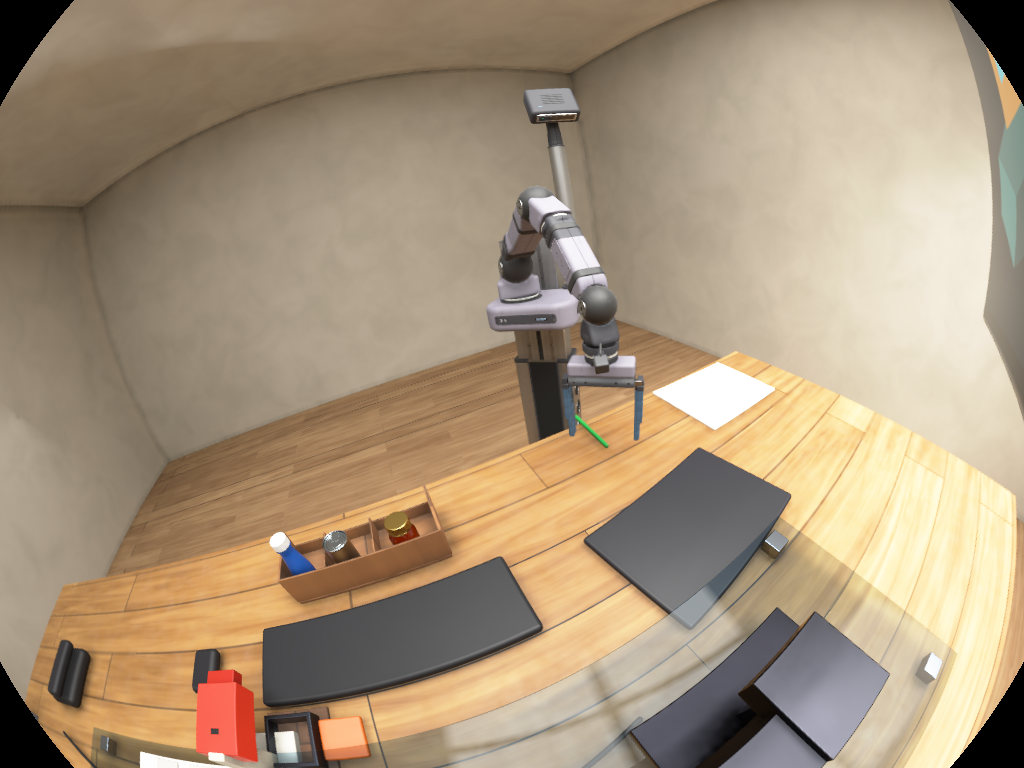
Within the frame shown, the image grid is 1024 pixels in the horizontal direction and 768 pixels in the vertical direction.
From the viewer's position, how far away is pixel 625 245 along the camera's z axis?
3276 millimetres

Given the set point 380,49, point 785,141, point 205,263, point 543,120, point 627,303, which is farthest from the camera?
point 627,303

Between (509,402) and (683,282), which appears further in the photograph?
(683,282)

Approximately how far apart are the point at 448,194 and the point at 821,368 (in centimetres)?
336.6

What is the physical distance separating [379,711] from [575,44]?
158.10 inches

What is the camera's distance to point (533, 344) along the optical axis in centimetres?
125.1

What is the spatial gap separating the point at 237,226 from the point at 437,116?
81.01 inches

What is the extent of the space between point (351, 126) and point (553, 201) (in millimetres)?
2896

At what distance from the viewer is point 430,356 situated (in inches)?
133.87

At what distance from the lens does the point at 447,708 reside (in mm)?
325

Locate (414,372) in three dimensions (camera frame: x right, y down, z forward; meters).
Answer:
(-0.966, -0.114, 3.390)

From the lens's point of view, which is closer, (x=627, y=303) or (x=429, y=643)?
(x=429, y=643)

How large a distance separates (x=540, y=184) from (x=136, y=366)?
458.1cm

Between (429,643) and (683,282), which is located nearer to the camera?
(429,643)

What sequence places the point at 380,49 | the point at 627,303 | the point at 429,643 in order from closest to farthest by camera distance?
the point at 429,643 → the point at 380,49 → the point at 627,303

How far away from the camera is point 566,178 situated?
0.925 meters

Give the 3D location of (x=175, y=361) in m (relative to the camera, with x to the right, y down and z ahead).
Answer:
(-3.233, -0.216, 2.267)

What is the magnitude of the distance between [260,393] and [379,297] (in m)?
1.512

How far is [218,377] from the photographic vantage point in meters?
2.535

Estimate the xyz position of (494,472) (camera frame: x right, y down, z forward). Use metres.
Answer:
(-0.040, 0.201, 0.781)

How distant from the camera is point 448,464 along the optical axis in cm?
202.0

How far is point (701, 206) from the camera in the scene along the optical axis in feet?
7.406

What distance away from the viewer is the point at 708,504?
558 mm
